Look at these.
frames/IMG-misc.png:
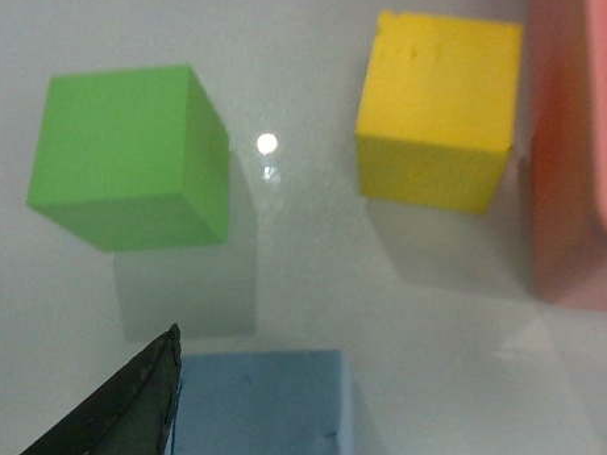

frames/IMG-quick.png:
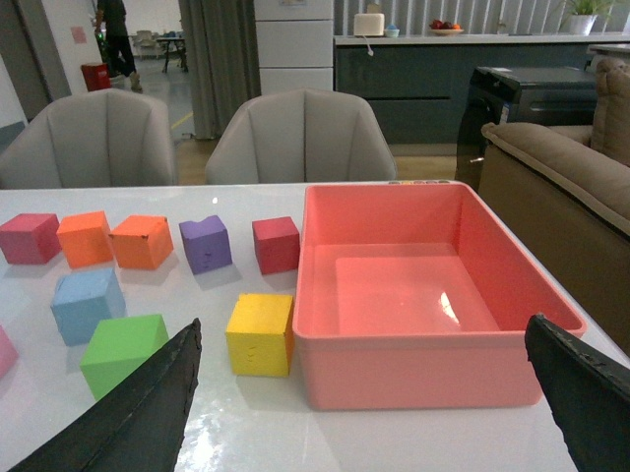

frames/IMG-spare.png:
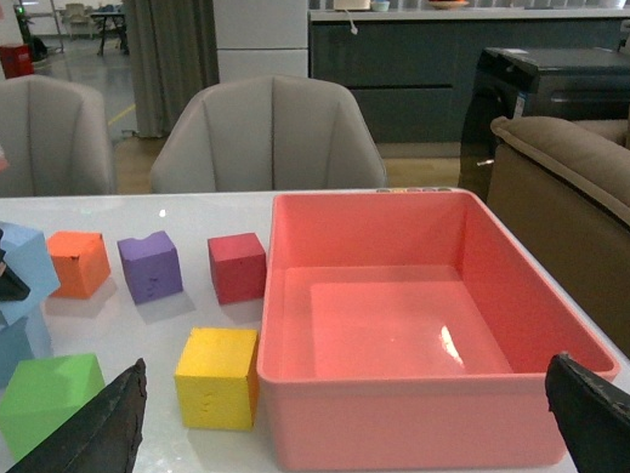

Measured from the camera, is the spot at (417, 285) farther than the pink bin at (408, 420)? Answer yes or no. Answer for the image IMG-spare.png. Yes
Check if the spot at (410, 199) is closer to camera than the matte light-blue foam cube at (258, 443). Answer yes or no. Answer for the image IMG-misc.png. No
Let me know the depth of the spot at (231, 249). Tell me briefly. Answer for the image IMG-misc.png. Looks like 25.9 centimetres.
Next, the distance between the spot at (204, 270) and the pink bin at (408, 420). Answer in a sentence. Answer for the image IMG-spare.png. I get 38.2 centimetres.
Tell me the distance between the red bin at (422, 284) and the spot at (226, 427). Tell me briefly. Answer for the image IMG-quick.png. About 31.4 centimetres, straight-line.
